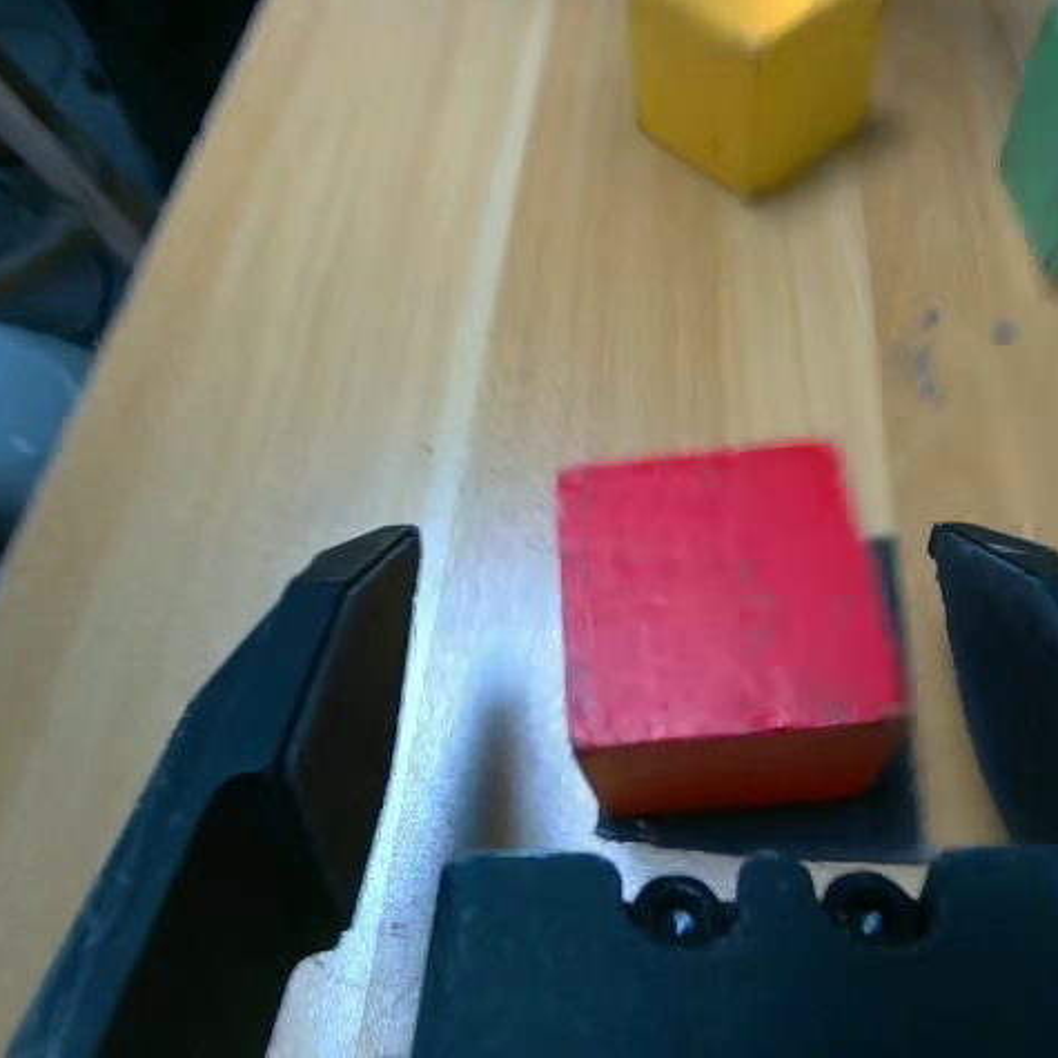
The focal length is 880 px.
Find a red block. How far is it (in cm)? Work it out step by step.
Position in the image: (733, 667)
Opposite edges: (567, 643), (885, 614)
Apparent size = sqrt((885 - 567)^2 + (643 - 614)^2) = 319 px
Actual size: about 3.7 cm
Distance from the camera = focal length * actual size / apparent size = 880 * 3.7 / 319 = 10.2 cm
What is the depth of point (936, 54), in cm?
21.6
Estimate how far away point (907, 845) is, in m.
0.123
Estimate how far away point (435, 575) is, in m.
0.156
